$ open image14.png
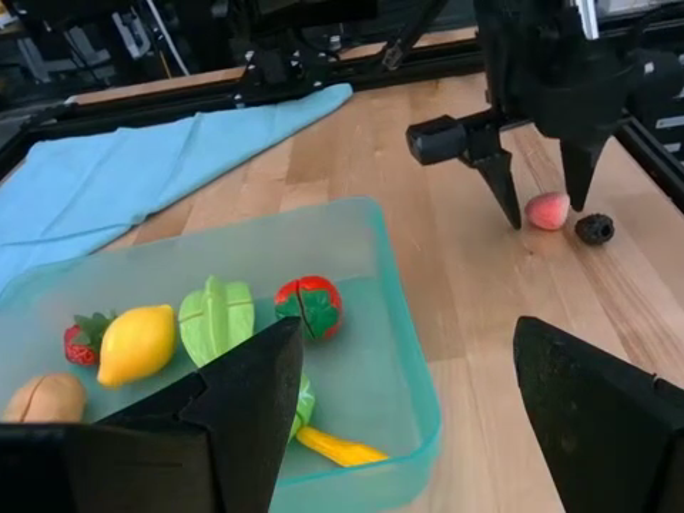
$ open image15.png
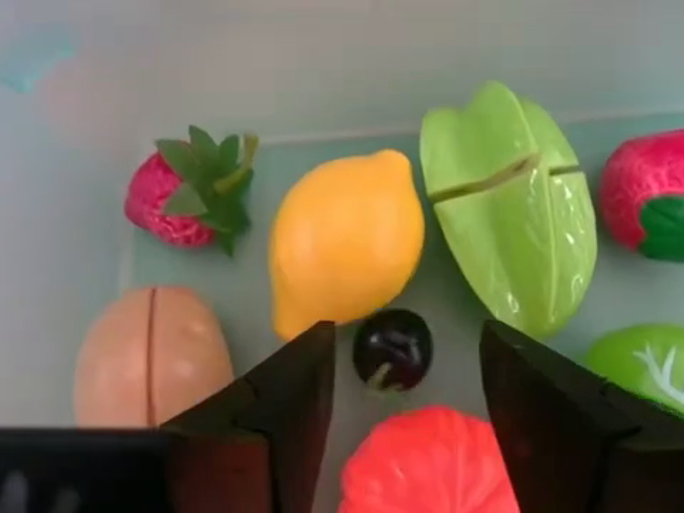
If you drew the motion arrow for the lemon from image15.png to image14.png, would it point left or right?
left
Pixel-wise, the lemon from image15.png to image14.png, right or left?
left
